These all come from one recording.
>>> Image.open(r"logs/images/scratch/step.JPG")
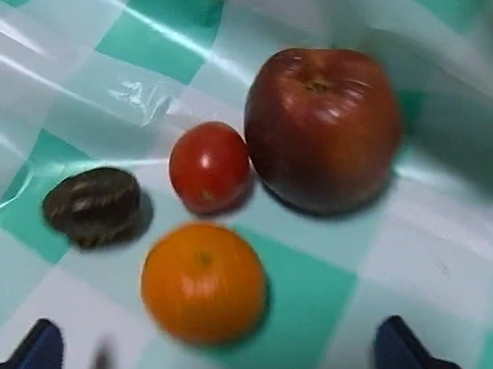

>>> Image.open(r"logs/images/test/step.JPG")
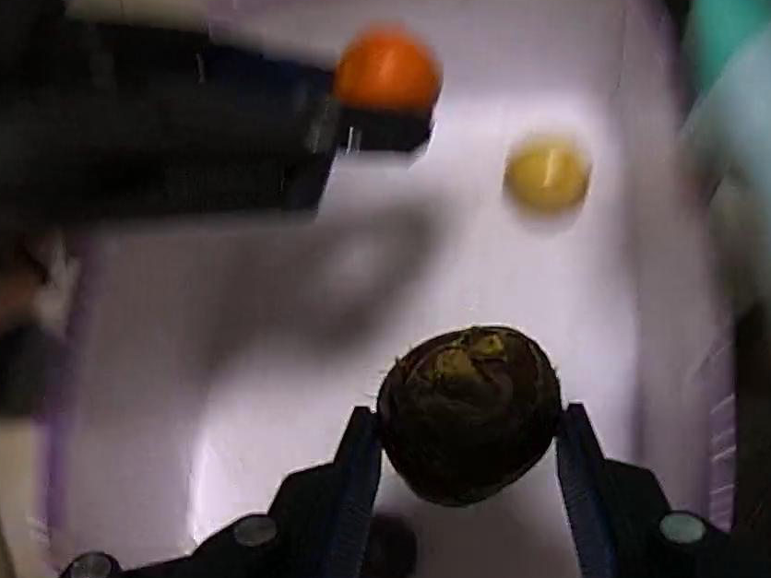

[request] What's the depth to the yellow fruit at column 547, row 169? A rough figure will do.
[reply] 0.30 meters
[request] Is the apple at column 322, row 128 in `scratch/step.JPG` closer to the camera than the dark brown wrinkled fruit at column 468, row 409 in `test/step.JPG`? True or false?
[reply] False
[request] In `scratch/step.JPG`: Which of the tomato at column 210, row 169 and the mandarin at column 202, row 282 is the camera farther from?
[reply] The tomato
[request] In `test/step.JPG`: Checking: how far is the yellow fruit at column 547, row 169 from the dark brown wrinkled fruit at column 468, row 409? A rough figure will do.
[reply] 0.21 meters
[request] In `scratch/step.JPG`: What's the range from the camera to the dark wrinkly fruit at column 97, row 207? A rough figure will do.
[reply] 0.15 meters
